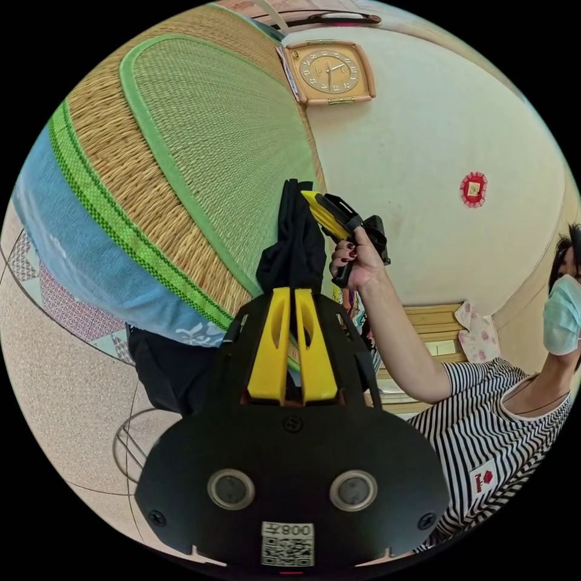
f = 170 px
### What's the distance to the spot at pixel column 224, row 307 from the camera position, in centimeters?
16.3

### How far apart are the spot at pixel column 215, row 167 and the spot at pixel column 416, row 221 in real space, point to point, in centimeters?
144.0

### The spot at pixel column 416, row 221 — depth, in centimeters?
103.9

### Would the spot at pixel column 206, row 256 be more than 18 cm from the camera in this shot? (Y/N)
N.

